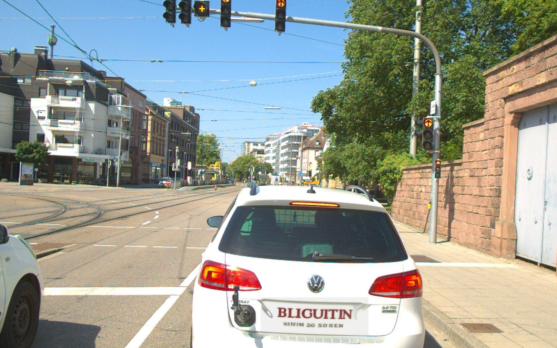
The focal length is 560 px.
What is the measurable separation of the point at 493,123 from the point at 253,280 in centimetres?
1007

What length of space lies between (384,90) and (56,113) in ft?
188

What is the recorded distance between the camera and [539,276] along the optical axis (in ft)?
28.8

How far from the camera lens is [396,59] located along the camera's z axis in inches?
892

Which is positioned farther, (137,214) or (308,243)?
(137,214)

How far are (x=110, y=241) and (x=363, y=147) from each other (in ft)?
90.6

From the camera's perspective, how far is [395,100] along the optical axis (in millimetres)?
25962

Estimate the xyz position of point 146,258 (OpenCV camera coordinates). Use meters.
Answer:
(-2.46, 1.51, 10.43)

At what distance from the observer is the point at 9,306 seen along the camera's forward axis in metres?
4.36

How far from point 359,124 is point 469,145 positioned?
15.7 m

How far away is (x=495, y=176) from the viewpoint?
39.2ft

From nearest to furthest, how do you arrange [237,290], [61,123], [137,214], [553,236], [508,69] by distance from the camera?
1. [237,290]
2. [553,236]
3. [508,69]
4. [137,214]
5. [61,123]

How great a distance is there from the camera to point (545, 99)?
10.0 meters

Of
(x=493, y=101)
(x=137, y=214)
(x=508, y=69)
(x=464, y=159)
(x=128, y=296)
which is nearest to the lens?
(x=128, y=296)

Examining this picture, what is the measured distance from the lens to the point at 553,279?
28.1 ft

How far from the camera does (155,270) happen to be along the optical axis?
9056mm

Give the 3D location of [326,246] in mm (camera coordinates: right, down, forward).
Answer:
(324, 460, 3703)

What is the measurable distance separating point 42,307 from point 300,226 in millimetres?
2726

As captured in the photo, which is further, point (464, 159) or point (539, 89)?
point (464, 159)

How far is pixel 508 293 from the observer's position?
24.2 ft

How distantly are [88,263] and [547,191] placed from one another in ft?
27.5

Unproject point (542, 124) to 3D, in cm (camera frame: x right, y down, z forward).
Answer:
(506, -90, 1057)

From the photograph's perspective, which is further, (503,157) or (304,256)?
(503,157)
